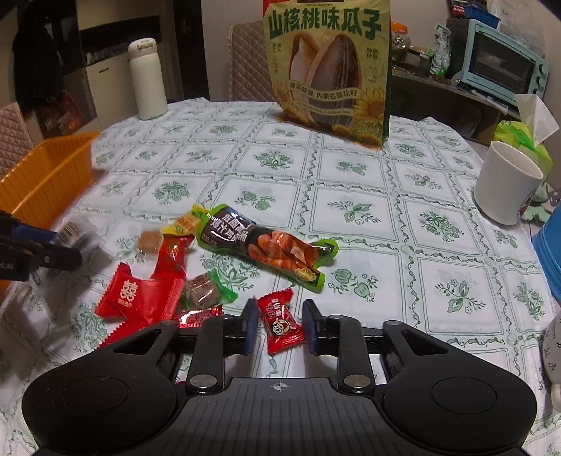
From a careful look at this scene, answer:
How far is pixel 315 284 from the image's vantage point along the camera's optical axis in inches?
7.42

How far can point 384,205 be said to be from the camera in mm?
262

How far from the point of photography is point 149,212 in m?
0.26

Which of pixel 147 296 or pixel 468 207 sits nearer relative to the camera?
pixel 147 296

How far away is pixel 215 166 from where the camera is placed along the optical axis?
0.32 metres

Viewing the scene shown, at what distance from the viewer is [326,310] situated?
0.18 meters

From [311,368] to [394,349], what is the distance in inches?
3.80

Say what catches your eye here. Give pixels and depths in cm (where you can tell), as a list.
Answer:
- sunflower seed bag (330,70): 29.9 cm
- long sausage pack (267,247): 19.5 cm
- small red candy (281,321): 16.0 cm
- green-wrapped candy (205,293): 17.6 cm
- white mug (507,184)
- red square packet (139,295): 15.9 cm

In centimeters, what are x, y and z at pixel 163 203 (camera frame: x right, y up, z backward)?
(-12.7, 4.2, -26.5)

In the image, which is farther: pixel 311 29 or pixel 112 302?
pixel 311 29

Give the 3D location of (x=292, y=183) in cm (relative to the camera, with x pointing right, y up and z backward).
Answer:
(1.4, 6.5, -28.7)

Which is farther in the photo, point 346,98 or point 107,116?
point 107,116

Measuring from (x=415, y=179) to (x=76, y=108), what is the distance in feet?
7.92

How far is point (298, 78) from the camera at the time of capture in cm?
33.5

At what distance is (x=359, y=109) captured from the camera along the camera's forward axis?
0.32m

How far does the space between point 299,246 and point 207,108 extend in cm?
43.4

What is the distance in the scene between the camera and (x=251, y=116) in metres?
0.43

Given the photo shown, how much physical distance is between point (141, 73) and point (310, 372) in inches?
22.76
